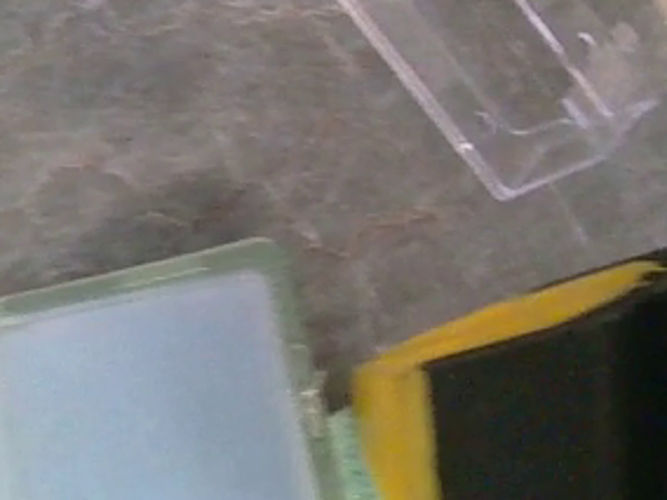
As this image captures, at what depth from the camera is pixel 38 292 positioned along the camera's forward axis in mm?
175

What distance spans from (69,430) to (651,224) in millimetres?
190

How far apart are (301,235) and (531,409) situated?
8.1cm

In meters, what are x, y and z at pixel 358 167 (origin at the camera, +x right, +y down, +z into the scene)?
(0.006, -0.020, 0.226)

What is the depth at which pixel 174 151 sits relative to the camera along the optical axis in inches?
7.78

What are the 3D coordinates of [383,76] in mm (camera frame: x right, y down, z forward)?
(13, -45, 236)

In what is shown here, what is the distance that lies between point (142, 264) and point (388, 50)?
9.1cm

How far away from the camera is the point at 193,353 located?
0.574ft

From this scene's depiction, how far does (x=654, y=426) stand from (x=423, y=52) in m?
0.132

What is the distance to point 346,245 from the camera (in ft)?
0.720

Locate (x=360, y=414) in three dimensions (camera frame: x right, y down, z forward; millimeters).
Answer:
(5, 32, 187)

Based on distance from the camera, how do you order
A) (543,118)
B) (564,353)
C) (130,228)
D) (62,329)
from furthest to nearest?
(543,118) > (130,228) > (62,329) > (564,353)

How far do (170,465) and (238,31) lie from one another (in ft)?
0.328

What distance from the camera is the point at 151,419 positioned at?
17.1 centimetres

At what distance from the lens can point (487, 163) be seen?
0.251 m

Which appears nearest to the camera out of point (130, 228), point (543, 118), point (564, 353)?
point (564, 353)

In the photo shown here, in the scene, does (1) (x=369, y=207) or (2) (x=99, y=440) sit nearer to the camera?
(2) (x=99, y=440)

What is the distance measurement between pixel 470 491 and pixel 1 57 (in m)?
0.120

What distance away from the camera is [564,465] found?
145mm

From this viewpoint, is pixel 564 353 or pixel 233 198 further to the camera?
pixel 233 198

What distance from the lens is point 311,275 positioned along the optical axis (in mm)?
212

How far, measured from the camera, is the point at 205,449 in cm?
17.5

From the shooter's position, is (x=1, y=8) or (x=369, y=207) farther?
(x=369, y=207)
